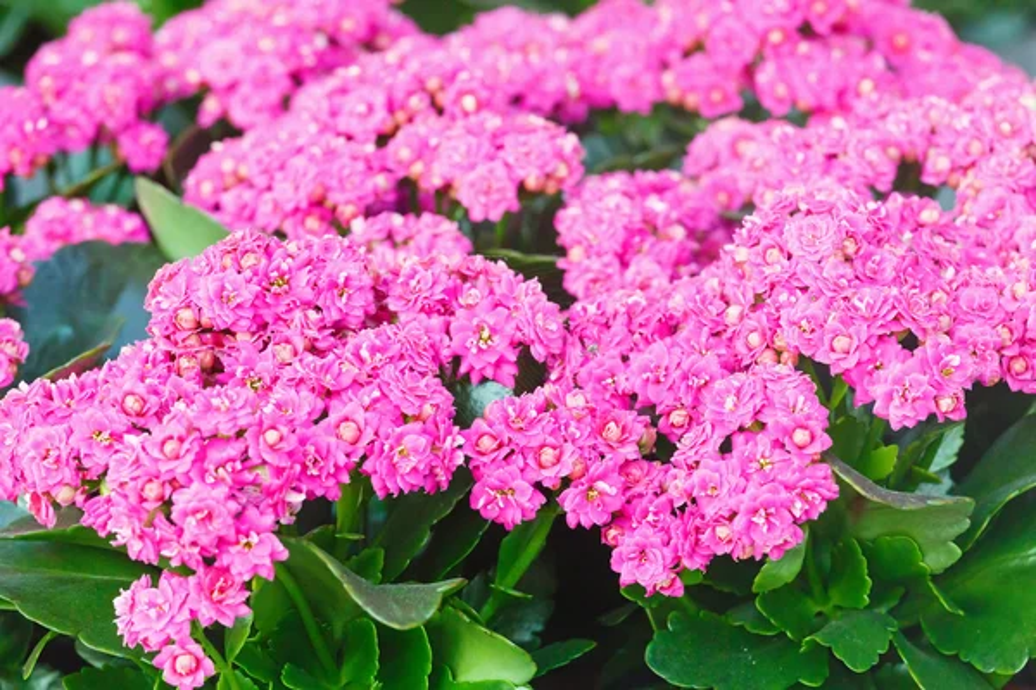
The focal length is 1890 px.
Width of the pink flower at (x=506, y=497) greater than 1 inch?
no
What's the biggest dimension of the dense flower bunch at (x=372, y=176)? No need to be exact.
4 inches
What's the 3D distance the dense flower bunch at (x=372, y=176) to the pink flower at (x=506, y=497)? No need to be exact.
5 inches
If I'm looking through this camera, how far away is the pink flower at (x=506, y=497)? No need to be exact.
15 inches
Using depth, how far is the green leaf at (x=384, y=595) from the plant stem at (x=522, y=559)? No need to be exact.
2 inches
